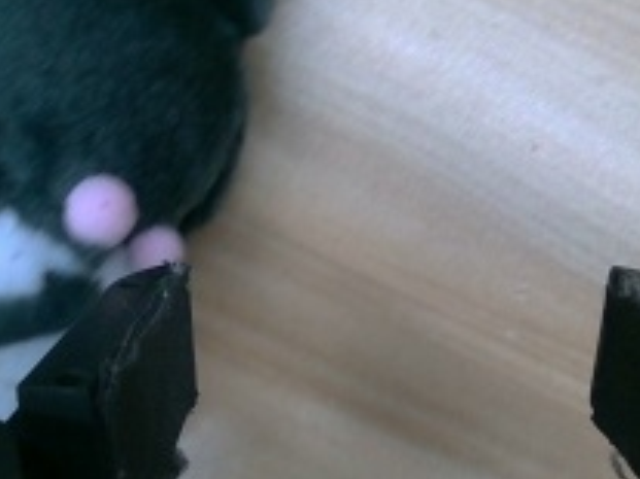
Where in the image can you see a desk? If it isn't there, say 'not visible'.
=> (551, 103)
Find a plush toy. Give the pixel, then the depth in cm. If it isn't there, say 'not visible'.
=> (4, 103), 10 centimeters
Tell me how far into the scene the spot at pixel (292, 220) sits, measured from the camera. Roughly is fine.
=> 14 centimeters
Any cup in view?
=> nope
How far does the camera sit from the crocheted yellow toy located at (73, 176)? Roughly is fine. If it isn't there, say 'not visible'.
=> not visible
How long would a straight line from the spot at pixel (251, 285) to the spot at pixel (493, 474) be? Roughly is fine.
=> 7 centimeters
